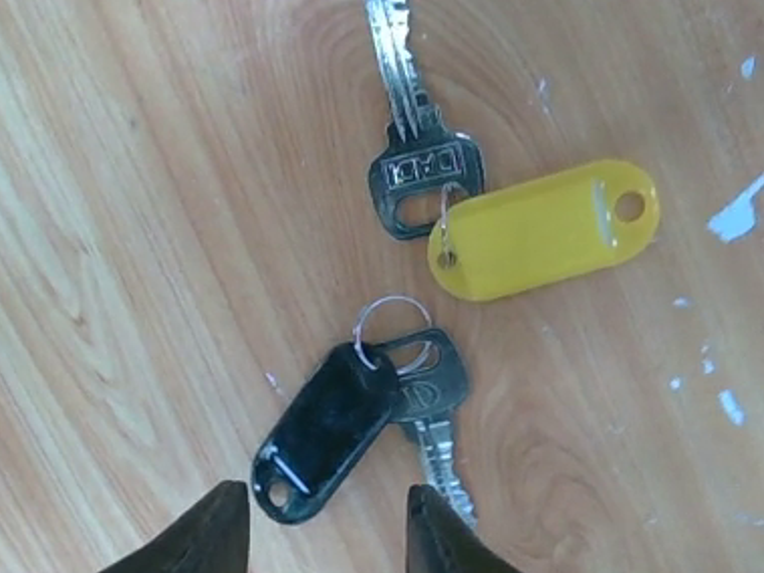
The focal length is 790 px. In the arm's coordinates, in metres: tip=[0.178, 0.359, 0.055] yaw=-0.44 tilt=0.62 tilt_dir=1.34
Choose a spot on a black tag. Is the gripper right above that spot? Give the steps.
Black tag: at (345, 404)
Going straight down, the gripper lands at: (352, 447)
Error right in the picture ≈ -0.002 m
Error up in the picture ≈ 0.010 m
Picture right, in the arm's axes = (cos(yaw), sin(yaw)) = (cos(-0.44), sin(-0.44)) = (0.905, -0.426)
Picture up, in the arm's axes = (-sin(yaw), cos(yaw)) = (0.426, 0.905)
Move = error right * picture right + error up * picture up = -0.002 * (0.905, -0.426) + 0.010 * (0.426, 0.905) = (0.002, 0.010) m
Goal = tip + move = (0.178, 0.359) + (0.002, 0.010) = (0.180, 0.369) m
Length of the move = sqrt(0.002^2 + 0.010^2) = 0.010 m
Lined up (within 0.02 m)? 0.010 < 0.02, so yes
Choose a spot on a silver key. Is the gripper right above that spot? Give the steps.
Silver key: at (426, 158)
Going straight down, the gripper lands at: (352, 447)
Error right in the picture ≈ 0.016 m
Error up in the picture ≈ 0.064 m
Picture right, in the arm's axes = (cos(yaw), sin(yaw)) = (cos(-0.44), sin(-0.44)) = (0.905, -0.426)
Picture up, in the arm's axes = (-sin(yaw), cos(yaw)) = (0.426, 0.905)
Move = error right * picture right + error up * picture up = 0.016 * (0.905, -0.426) + 0.064 * (0.426, 0.905) = (0.042, 0.051) m
Goal = tip + move = (0.178, 0.359) + (0.042, 0.051) = (0.220, 0.410) m
Length of the move = sqrt(0.042^2 + 0.051^2) = 0.066 m
Lined up (within 0.02 m)? 0.066 >= 0.02, so no
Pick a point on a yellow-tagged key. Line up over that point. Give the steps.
Yellow-tagged key: at (563, 224)
Going straight down, the gripper lands at: (352, 447)
Error right in the picture ≈ 0.045 m
Error up in the picture ≈ 0.051 m
Picture right, in the arm's axes = (cos(yaw), sin(yaw)) = (cos(-0.44), sin(-0.44)) = (0.905, -0.426)
Picture up, in the arm's axes = (-sin(yaw), cos(yaw)) = (0.426, 0.905)
Move = error right * picture right + error up * picture up = 0.045 * (0.905, -0.426) + 0.051 * (0.426, 0.905) = (0.062, 0.027) m
Goal = tip + move = (0.178, 0.359) + (0.062, 0.027) = (0.240, 0.386) m
Length of the move = sqrt(0.062^2 + 0.027^2) = 0.068 m
Lined up already (within 0.02 m)? 0.068 >= 0.02, so no
